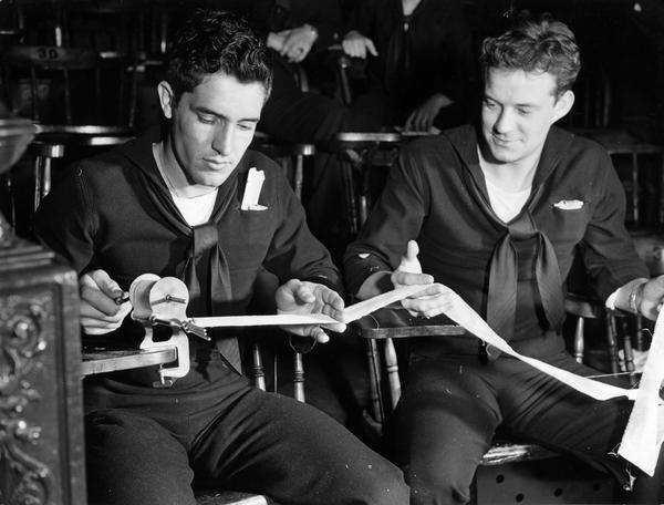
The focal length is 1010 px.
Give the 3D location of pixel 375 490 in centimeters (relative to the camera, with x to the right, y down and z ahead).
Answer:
(10, 54, 229)

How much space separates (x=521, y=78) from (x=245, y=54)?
851mm

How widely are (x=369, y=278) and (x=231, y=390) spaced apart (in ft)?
1.67

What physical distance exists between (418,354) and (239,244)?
26.6 inches

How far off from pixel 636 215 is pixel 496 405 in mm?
2345

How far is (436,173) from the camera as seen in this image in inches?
117

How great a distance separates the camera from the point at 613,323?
3248mm

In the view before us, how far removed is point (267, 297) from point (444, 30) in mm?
2699

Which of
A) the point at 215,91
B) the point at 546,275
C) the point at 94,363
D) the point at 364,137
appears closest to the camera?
the point at 94,363

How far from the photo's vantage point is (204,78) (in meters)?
2.49

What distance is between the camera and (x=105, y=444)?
2242 millimetres

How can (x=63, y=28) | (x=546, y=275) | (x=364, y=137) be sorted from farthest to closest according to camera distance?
(x=63, y=28) > (x=364, y=137) > (x=546, y=275)

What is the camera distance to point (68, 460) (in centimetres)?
159

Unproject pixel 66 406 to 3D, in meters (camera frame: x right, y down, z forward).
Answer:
(-0.42, 0.24, 1.58)

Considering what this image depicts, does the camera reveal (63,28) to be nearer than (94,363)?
No

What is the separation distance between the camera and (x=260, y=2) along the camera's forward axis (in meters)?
4.93

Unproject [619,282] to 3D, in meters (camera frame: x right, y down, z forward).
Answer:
(0.86, 0.09, 3.01)

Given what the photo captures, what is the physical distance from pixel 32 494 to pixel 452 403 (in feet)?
4.59

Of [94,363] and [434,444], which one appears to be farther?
[434,444]

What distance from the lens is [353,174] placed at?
4625 millimetres

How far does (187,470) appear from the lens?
7.48 ft

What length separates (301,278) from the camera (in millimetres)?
2707

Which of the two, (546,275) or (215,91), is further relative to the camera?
(546,275)
